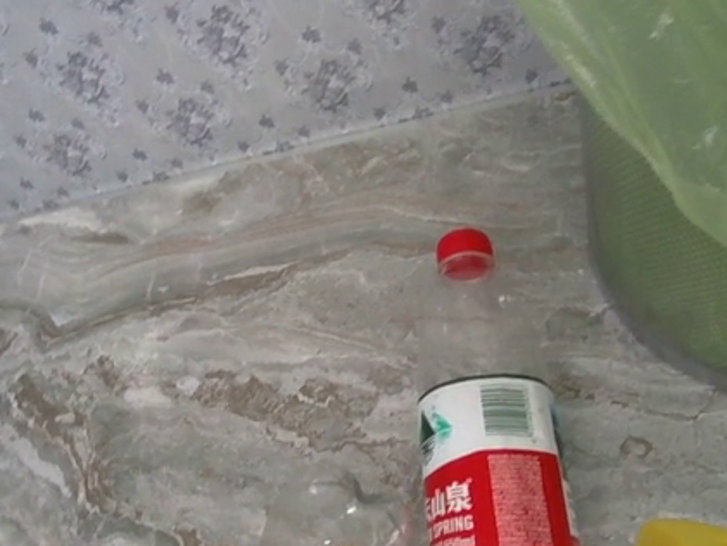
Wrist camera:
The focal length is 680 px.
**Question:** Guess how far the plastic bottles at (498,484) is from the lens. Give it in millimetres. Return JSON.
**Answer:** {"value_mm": 295}

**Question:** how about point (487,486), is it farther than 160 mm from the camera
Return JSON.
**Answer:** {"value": true}

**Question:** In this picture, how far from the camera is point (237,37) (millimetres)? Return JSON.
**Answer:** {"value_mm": 478}

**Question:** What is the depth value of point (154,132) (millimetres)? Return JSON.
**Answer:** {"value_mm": 542}

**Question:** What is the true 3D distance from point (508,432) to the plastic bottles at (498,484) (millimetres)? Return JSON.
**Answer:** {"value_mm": 25}

